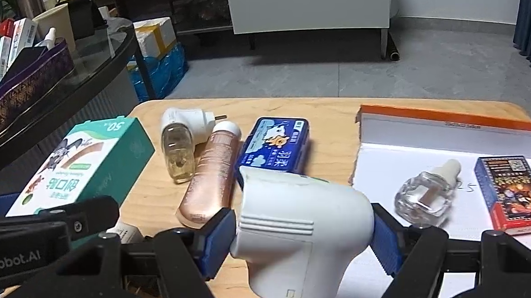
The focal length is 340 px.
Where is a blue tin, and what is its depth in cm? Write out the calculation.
Pixel: (276, 148)
Opposite edges: (240, 151), (306, 153)
Size in pixels = √((306 - 240)² + (153 - 151)²) = 66 px
Real size ≈ 6.2 cm
Distance = focal length × real size / size in pixels = 340 × 6.2 / 66 = 31.9 cm
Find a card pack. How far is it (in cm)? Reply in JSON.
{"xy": [513, 193], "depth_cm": 24.4}
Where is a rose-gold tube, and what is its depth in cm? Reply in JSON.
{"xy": [210, 177], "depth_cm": 30.5}
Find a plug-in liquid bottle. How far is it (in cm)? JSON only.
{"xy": [178, 146], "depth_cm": 31.9}
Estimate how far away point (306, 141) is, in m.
0.343
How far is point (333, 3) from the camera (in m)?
1.108
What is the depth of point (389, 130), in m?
0.328
